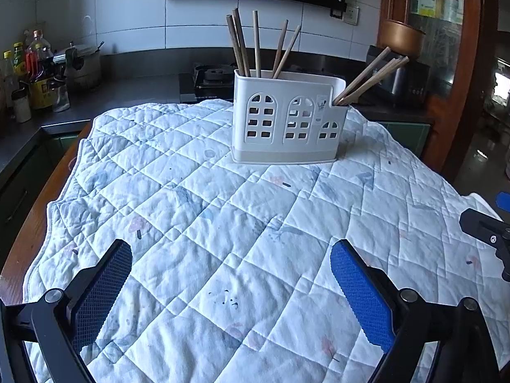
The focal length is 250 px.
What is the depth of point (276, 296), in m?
0.22
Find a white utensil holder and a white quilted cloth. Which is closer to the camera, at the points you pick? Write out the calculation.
White utensil holder: at (286, 120), depth ~ 38.2 cm
White quilted cloth: at (231, 327), depth ~ 19.3 cm
Comparison: 19.3 < 38.2
Closer: white quilted cloth
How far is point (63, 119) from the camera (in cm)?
63.5
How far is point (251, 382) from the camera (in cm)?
14.8
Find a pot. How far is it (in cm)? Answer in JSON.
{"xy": [400, 37], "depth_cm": 80.3}
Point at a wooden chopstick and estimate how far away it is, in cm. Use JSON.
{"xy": [286, 55], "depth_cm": 37.3}
